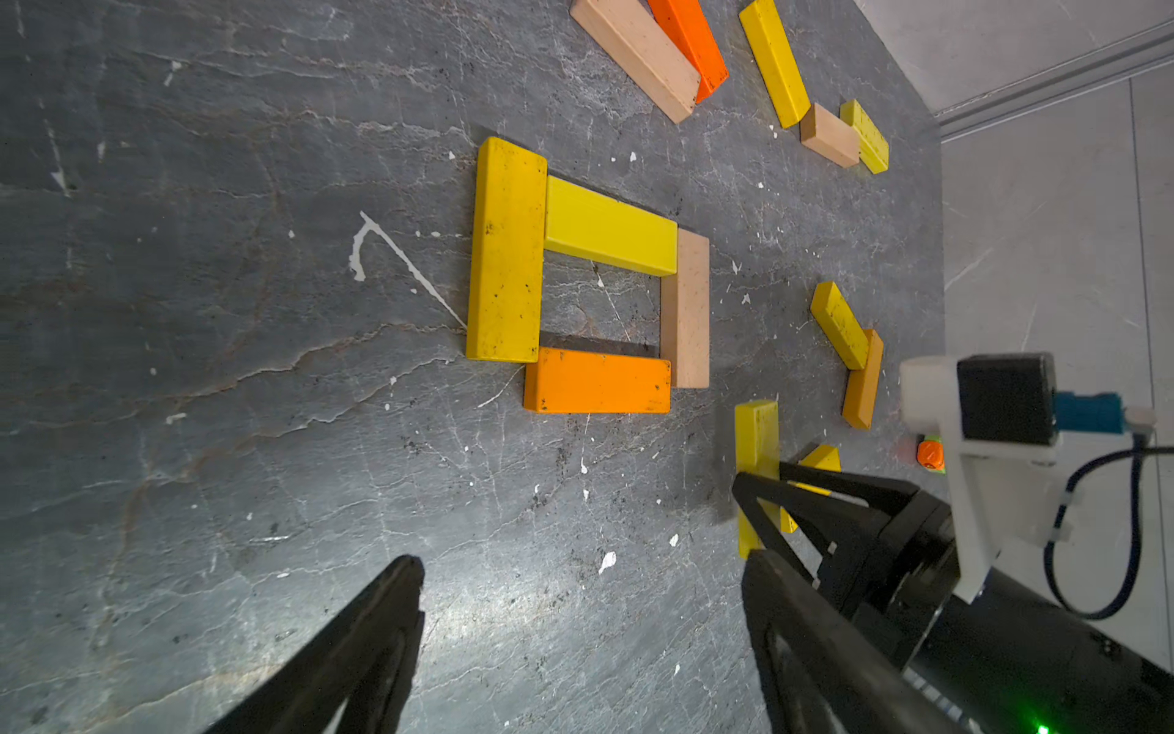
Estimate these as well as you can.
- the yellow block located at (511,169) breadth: 1.2 inches
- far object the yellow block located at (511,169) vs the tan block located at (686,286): the tan block
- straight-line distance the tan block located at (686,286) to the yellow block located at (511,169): 4.7 inches
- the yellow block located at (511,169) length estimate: 3.5 inches
